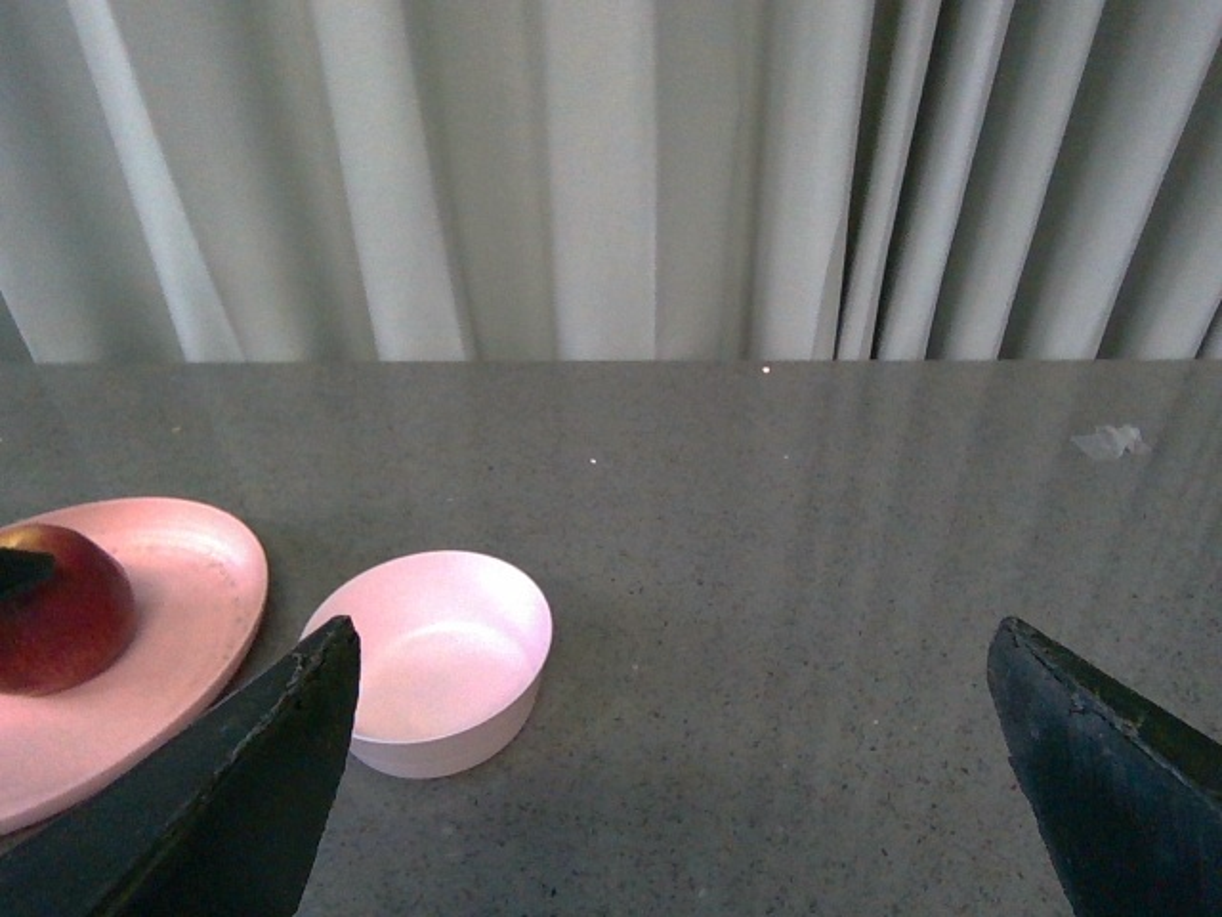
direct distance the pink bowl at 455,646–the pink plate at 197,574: 180 mm
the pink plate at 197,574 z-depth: 463 mm
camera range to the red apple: 372 mm
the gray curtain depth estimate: 619 mm
